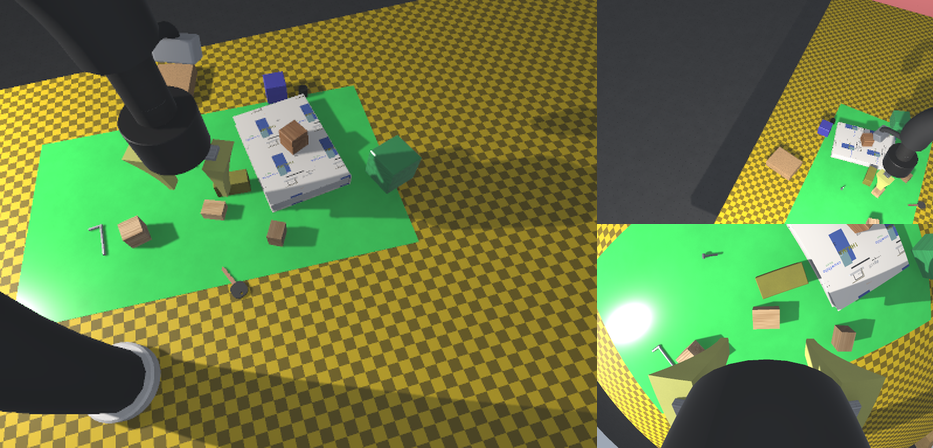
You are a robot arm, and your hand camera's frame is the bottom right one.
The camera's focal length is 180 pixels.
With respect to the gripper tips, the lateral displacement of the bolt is 7.8 cm left.
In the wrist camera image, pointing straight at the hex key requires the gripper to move down.
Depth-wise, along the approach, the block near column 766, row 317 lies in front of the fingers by 6.2 cm.
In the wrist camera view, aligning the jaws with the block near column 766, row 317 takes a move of 0.1 cm left and 0.7 cm up.
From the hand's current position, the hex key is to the left.
